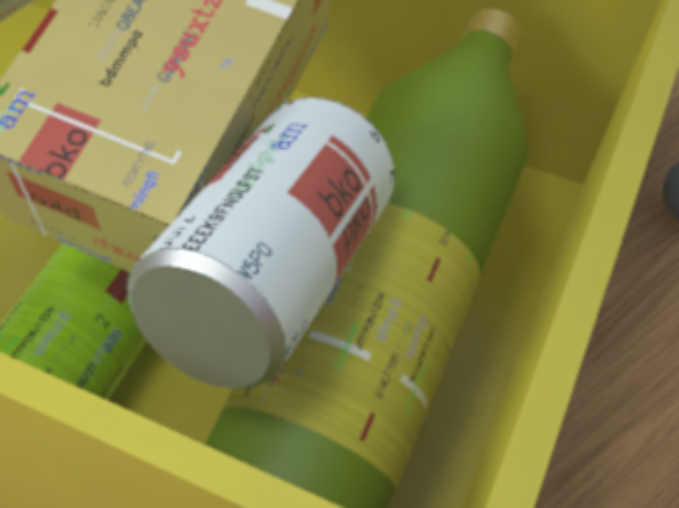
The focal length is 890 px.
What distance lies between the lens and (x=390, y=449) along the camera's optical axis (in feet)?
1.272

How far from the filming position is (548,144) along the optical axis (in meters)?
0.629

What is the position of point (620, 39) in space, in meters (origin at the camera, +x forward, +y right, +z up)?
(0.550, 0.165, 0.126)

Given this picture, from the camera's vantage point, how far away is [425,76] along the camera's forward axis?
46.2cm

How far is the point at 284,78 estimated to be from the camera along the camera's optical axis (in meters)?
0.425

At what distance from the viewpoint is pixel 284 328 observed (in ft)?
1.025

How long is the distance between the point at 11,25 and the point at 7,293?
27.1 cm

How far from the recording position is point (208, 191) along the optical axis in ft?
1.122

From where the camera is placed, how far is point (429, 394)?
16.28 inches

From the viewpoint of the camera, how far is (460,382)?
0.540m

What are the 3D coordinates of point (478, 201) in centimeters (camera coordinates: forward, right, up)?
(43.8, 6.6, 2.5)

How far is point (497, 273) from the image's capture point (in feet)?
1.940

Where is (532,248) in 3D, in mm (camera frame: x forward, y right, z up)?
(606, 127, 3)
